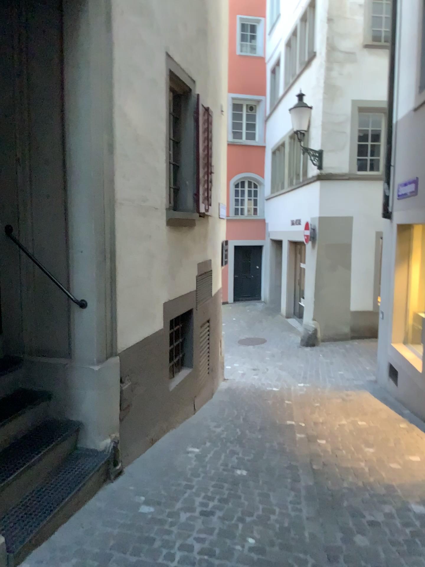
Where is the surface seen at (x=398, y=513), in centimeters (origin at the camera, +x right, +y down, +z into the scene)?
(120, 152, 302)

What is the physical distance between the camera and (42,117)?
10.2ft

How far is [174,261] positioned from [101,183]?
1758 mm

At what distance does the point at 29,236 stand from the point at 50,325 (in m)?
0.62

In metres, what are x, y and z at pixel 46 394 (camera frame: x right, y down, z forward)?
(-1.14, 0.80, 3.22)

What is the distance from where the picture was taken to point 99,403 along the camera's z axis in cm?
318

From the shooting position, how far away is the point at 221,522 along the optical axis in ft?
9.14

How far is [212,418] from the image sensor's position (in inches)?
196

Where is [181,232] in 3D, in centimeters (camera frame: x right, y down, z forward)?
(-31, -46, 480)

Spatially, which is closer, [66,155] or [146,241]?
[66,155]

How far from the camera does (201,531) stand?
266 cm

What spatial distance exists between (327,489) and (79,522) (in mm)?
1777

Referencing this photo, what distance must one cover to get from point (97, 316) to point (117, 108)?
1.38 metres

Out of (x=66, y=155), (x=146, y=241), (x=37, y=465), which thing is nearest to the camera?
(x=37, y=465)

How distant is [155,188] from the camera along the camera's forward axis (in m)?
3.94

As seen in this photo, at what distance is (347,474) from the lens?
12.2ft

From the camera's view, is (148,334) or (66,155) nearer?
(66,155)

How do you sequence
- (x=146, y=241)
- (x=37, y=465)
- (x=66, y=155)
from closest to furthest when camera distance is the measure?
(x=37, y=465) < (x=66, y=155) < (x=146, y=241)

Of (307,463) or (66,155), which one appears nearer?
(66,155)

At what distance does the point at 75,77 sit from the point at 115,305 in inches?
59.5

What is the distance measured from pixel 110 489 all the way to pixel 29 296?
1.40m

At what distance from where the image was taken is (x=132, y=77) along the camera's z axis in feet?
11.0

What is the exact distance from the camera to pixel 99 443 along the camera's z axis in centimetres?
321
